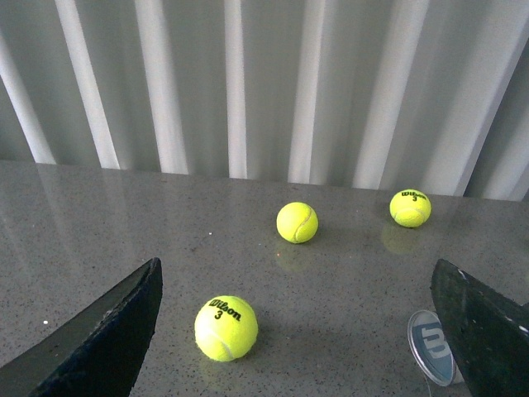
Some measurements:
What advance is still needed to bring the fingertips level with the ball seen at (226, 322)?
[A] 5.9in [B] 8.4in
A
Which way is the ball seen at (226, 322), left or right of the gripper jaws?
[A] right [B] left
B
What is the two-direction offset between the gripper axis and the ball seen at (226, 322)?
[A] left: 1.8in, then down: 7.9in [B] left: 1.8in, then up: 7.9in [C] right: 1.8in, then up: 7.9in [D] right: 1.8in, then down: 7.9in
A
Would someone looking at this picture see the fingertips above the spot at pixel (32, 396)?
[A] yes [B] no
A
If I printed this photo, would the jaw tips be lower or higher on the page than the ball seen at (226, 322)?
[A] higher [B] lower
A
